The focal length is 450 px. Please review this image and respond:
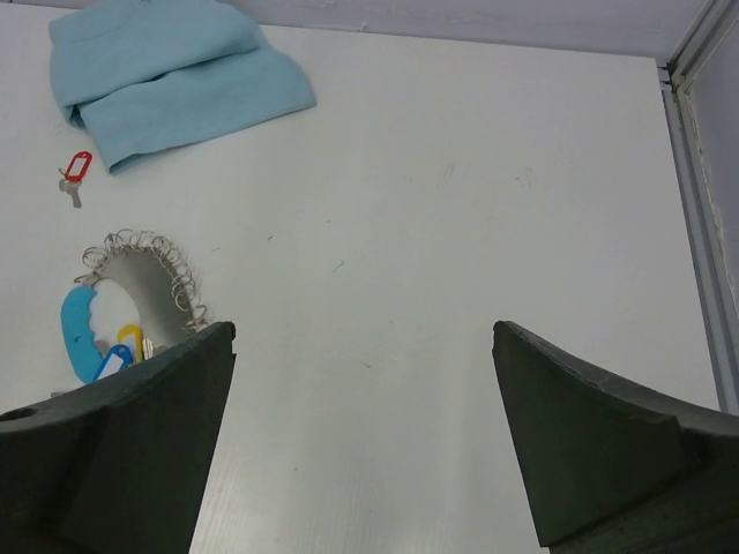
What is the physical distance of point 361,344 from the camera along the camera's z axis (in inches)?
17.00

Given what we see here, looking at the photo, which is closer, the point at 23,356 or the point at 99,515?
the point at 99,515

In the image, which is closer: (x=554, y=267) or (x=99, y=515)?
(x=99, y=515)

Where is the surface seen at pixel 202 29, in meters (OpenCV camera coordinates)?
(-0.207, -0.309, 0.554)

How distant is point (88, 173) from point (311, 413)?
0.404m

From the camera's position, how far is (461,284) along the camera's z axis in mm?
459

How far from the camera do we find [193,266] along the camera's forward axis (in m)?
0.477

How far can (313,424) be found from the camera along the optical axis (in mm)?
399

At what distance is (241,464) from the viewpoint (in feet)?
1.263

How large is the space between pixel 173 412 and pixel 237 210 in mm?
435

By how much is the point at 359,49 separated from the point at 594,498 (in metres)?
0.664

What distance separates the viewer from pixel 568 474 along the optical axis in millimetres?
95

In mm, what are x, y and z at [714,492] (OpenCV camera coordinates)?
(43, 27, 56)

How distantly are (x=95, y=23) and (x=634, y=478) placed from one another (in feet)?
2.553

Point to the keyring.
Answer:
(141, 275)

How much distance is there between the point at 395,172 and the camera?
1.735 ft

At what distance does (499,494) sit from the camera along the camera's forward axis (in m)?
0.368

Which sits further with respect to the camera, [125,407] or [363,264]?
[363,264]
